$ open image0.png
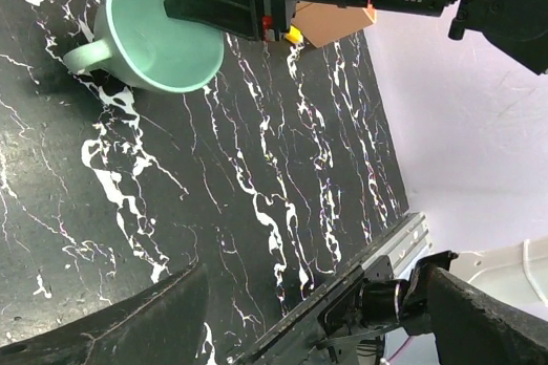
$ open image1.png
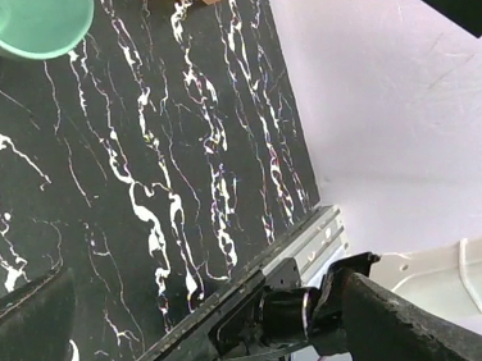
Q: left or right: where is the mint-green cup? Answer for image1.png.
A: Left
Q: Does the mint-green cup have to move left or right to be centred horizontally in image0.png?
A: Right
